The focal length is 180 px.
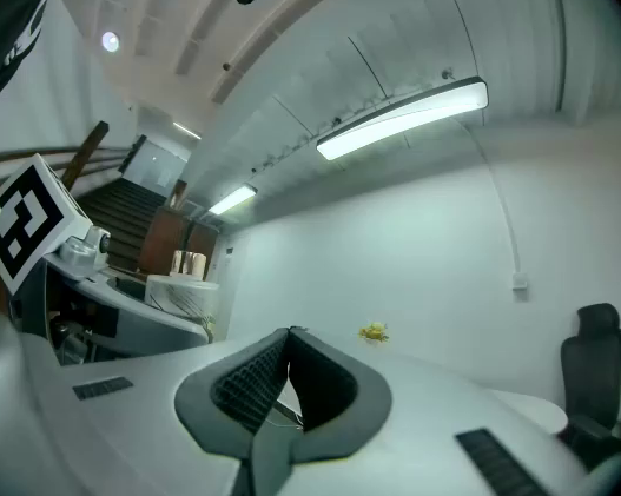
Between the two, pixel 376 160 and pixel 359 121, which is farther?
pixel 376 160

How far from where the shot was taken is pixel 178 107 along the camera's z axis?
1987mm

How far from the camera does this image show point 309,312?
159.4 centimetres

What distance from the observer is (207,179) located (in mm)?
2206

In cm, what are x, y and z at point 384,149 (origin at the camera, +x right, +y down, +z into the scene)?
(74.7, -95.4, 154.4)

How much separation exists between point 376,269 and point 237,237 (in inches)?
97.88

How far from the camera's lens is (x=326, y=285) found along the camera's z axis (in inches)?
62.16

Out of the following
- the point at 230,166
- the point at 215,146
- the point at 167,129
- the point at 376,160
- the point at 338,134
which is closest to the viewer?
the point at 338,134

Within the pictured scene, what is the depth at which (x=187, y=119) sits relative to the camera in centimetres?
224.0

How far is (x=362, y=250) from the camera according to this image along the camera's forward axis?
1.474m

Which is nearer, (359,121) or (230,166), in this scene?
(359,121)

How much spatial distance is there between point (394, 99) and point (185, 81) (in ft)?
9.333

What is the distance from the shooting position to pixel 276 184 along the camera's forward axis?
2.285 metres

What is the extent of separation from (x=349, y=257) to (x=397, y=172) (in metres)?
0.889

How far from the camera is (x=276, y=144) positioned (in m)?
1.606

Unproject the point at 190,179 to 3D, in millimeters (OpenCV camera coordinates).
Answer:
(-1544, -874, 1889)

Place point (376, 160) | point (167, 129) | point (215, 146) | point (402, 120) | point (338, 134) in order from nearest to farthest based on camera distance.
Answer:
point (402, 120)
point (338, 134)
point (215, 146)
point (376, 160)
point (167, 129)

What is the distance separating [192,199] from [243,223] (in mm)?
1054

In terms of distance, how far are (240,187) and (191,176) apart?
723mm

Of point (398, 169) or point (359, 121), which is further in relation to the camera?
point (398, 169)

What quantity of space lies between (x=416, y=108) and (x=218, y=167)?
2.179m

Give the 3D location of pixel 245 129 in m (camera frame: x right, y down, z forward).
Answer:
(-0.606, -1.144, 1.419)

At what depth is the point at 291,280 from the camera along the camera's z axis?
6.121ft
